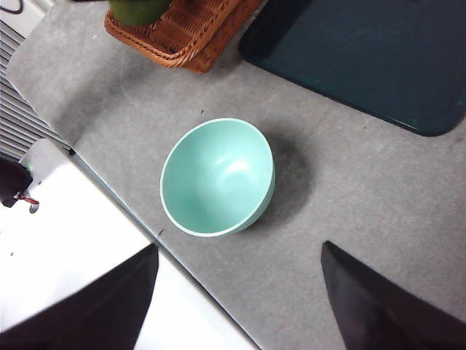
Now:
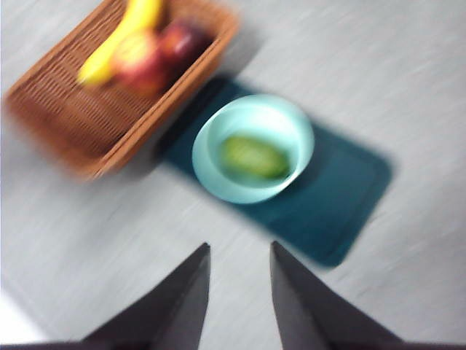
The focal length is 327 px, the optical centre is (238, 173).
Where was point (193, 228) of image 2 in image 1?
[278, 114]
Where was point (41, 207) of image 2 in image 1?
[139, 116]
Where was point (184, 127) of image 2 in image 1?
[264, 23]
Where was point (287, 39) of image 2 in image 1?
out of view
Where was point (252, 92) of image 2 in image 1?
out of view
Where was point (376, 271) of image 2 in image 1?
out of view
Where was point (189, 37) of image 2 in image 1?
out of view
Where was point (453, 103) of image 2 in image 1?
out of view
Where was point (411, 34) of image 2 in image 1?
out of view
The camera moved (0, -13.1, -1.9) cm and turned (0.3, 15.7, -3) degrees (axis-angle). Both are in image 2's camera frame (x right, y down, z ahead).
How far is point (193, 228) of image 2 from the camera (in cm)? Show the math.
Same point in image 1: (278, 114)
Lens distortion: small
With the camera's turn undone = (278, 114) rotated by (-0.3, -15.7, 3) degrees = (191, 115)
Shift in y = 115 - 228 = -113 px
Pixels from centre = 115 - 173 = -58 px
Depth = (focal length × move down - pixels from centre × move ahead) / shift = (327 × (-13.1) - (-58) × (-1.9)) / (-113) = (-4283.7 - 110.2) / (-113) = -4393.9 / (-113) = 38.9 cm
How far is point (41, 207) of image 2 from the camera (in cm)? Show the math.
Same point in image 1: (139, 116)
Lens distortion: small
With the camera's turn undone = (139, 116) rotated by (-0.3, -15.7, 3) degrees = (33, 102)
Shift in y = 102 - 207 = -105 px
Pixels from centre = 102 - 173 = -71 px
Depth = (focal length × move down - pixels from centre × move ahead) / shift = (327 × (-13.1) - (-71) × (-1.9)) / (-105) = (-4283.7 - 134.9) / (-105) = -4418.6 / (-105) = 42.1 cm
